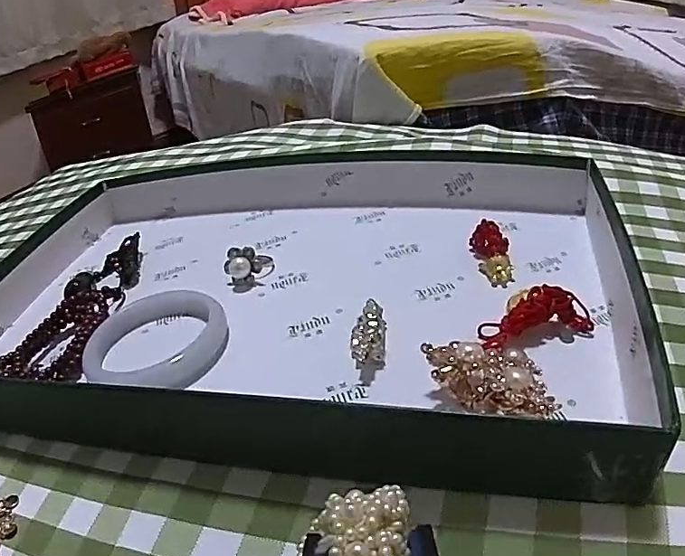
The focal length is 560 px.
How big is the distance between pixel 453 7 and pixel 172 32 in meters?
1.316

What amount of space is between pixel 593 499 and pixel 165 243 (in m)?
0.291

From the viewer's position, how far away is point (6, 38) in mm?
1919

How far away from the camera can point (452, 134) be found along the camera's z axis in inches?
21.26

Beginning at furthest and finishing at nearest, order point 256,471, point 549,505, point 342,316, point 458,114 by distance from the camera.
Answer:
point 458,114
point 342,316
point 256,471
point 549,505

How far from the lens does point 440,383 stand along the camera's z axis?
0.654 ft

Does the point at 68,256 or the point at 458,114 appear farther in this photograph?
the point at 458,114

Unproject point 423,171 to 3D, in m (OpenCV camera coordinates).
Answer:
(0.047, -0.065, 0.327)

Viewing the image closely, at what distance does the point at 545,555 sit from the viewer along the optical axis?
0.135 meters

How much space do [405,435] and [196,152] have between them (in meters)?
0.433

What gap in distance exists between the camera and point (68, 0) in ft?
6.611

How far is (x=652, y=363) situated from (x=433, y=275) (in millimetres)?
126

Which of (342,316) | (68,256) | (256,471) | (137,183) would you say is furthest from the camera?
(137,183)

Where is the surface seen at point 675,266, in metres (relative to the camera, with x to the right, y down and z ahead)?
(0.176, -0.015, 0.260)

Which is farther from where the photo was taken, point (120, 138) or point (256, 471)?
point (120, 138)

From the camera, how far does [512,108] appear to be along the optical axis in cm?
62.1

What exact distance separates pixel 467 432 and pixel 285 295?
5.70 inches

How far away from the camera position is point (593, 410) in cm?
17.9

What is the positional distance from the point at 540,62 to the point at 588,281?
0.464m

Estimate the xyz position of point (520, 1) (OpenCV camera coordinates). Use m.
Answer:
(0.494, -0.843, 1.430)

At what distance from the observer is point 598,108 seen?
0.663 meters

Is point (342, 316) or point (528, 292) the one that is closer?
point (528, 292)

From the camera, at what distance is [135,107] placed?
2087 millimetres
